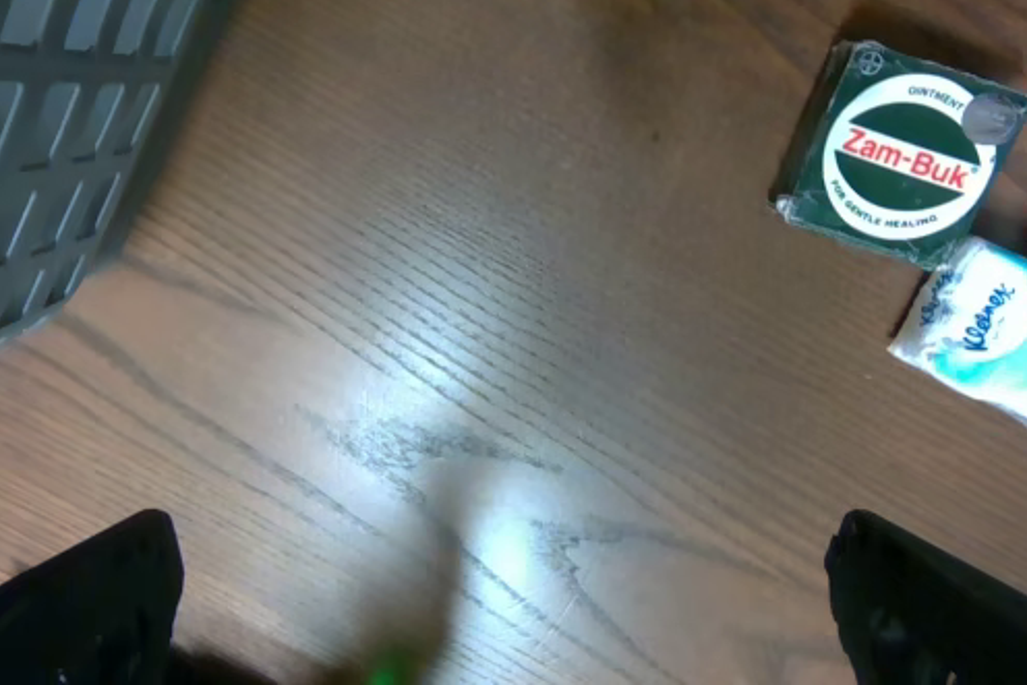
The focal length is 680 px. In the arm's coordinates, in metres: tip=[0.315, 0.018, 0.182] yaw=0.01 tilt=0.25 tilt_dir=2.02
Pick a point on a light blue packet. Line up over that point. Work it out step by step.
Light blue packet: pixel (1023, 336)
Where the gripper would land: (544, 288)
Gap right in the image ≈ 0.170 m
Gap up in the image ≈ -0.006 m
Image right, in the arm's axes = (cos(yaw), sin(yaw)) = (cos(0.01), sin(0.01)) = (1.000, 0.010)
Image up, in the arm's axes = (-sin(yaw), cos(yaw)) = (-0.010, 1.000)
Move = gap right · image right + gap up · image up = 0.170 · (1.000, 0.010) + (-0.006) · (-0.010, 1.000) = (0.170, -0.004) m
New position = tip + move = (0.315, 0.018) + (0.170, -0.004) = (0.485, 0.014) m
Length of the move = √(0.170² + (-0.004)²) = 0.170 m
Lined up before the move (within 0.02 m)? 0.170 ≥ 0.02, so no
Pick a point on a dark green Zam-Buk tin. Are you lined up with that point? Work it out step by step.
Dark green Zam-Buk tin: pixel (914, 125)
Where the gripper would land: (544, 288)
Gap right in the image ≈ 0.125 m
Gap up in the image ≈ 0.067 m
Image right, in the arm's axes = (cos(yaw), sin(yaw)) = (cos(0.01), sin(0.01)) = (1.000, 0.010)
Image up, in the arm's axes = (-sin(yaw), cos(yaw)) = (-0.010, 1.000)
Move = gap right · image right + gap up · image up = 0.125 · (1.000, 0.010) + 0.067 · (-0.010, 1.000) = (0.124, 0.068) m
New position = tip + move = (0.315, 0.018) + (0.124, 0.068) = (0.439, 0.086) m
Length of the move = √(0.124² + 0.068²) = 0.141 m
Lined up (within 0.02 m)? 0.141 ≥ 0.02, so no
